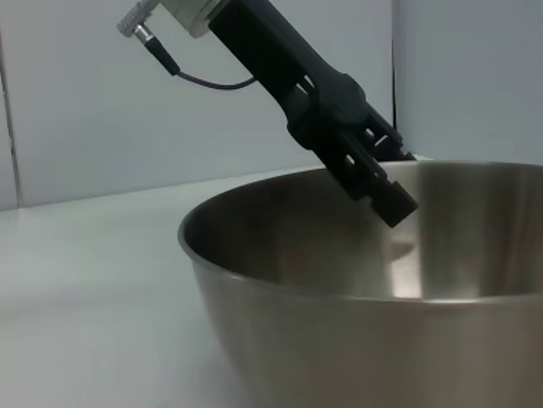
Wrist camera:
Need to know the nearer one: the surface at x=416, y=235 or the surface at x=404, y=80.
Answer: I'd say the surface at x=416, y=235.
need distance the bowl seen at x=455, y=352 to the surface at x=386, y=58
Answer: Around 0.641 m.
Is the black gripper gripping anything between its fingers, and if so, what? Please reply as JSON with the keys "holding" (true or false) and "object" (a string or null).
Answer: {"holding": false, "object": null}
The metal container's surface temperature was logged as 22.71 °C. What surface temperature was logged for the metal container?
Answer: The metal container's surface temperature was logged as 22.71 °C.
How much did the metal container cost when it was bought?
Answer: I can't tell what the metal container cost from the photo.
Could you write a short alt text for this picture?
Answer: A black robotic gripper reaches toward a shiny metal container on a white surface.
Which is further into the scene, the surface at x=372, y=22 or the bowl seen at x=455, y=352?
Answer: The surface at x=372, y=22 is further away.
